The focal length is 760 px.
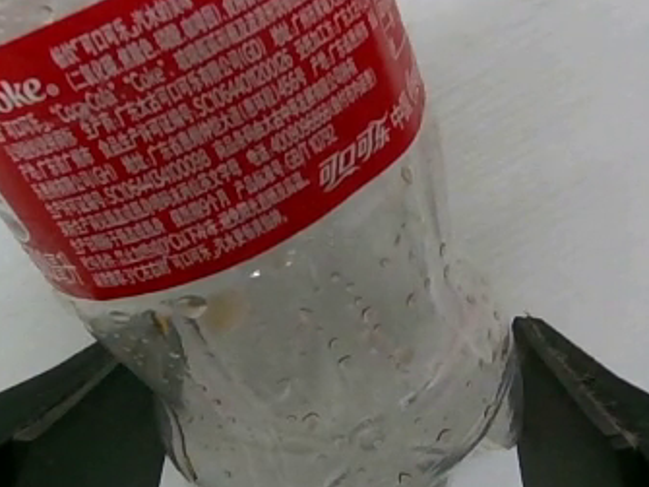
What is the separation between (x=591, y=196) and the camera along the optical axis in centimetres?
23.1

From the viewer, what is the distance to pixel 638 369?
0.835 feet

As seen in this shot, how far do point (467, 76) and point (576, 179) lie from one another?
4.8cm

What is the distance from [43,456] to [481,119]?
0.16 meters

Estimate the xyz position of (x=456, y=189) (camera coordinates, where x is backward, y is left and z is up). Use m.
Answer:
(-0.224, -0.039, 0.016)

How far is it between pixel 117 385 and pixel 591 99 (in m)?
0.17

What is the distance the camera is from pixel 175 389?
120 mm

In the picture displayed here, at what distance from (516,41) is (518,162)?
1.38 inches

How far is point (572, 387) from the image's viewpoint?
0.10 meters

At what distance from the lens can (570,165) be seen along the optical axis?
22.7cm

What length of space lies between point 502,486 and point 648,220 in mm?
104

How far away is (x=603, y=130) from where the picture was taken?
224 millimetres

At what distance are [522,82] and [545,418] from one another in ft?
0.42

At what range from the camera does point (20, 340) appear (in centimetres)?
22.2

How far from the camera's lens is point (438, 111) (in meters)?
0.22

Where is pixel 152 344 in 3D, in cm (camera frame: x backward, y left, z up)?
(-11.2, 2.5, -1.5)

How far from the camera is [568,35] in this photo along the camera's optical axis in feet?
0.70

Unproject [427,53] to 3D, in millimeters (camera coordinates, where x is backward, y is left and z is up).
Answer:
(-210, -29, 53)
